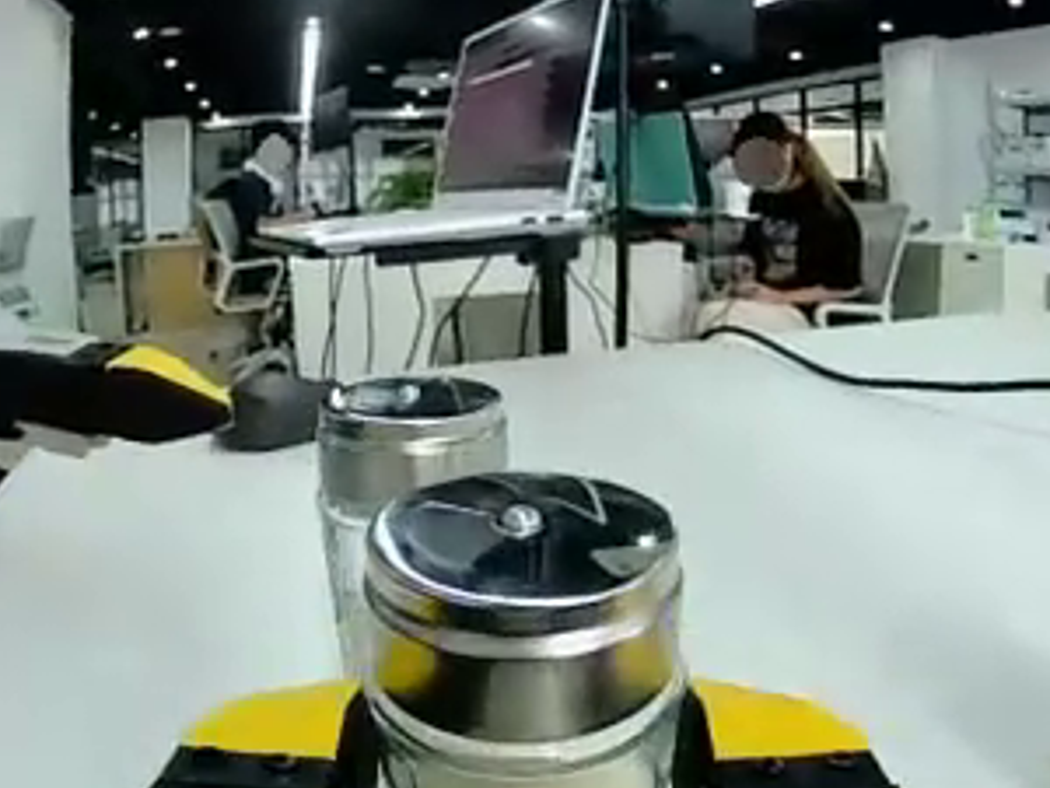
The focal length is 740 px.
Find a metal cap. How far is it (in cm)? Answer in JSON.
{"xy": [519, 586], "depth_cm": 8.3}
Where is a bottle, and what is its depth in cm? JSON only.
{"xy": [526, 681], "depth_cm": 8.1}
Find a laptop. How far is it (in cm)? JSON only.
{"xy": [512, 148], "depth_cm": 78.0}
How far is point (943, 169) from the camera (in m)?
4.644
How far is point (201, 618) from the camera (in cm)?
22.5
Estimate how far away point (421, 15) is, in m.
5.138
